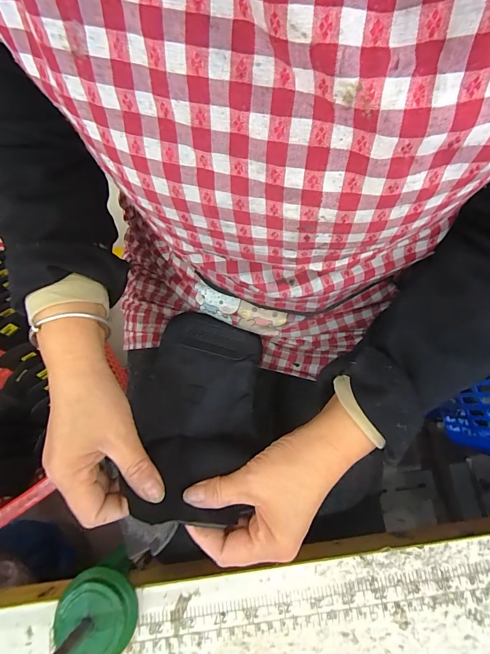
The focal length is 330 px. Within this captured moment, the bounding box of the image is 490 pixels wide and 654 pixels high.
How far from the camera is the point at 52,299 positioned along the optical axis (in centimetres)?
26.8

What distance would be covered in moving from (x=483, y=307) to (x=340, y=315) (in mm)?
141

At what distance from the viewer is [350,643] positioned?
0.837 ft

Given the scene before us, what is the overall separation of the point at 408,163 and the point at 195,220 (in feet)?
0.37

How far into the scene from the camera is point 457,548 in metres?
0.27

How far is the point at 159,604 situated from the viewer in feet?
0.87

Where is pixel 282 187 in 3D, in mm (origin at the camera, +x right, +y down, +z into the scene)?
(18, -67, 161)

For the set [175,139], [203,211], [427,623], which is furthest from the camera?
[427,623]

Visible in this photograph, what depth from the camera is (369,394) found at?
238 mm

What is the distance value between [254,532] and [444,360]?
0.18m

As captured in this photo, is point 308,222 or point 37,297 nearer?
point 308,222

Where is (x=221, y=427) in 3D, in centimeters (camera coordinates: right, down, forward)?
(-2.4, 10.3, 34.3)

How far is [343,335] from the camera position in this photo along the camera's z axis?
0.36 m

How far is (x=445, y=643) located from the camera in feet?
0.83

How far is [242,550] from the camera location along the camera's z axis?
24.0 centimetres

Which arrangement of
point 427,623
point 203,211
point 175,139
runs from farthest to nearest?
point 427,623 → point 203,211 → point 175,139

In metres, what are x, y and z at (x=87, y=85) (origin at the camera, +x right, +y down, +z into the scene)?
(-0.072, -0.110, 0.152)

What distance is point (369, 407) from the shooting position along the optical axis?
9.40 inches

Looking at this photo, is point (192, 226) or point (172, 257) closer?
point (192, 226)

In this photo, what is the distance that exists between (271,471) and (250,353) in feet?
0.45

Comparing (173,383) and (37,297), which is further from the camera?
(173,383)

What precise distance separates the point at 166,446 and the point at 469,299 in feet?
0.92

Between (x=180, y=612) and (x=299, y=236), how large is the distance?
0.30 m
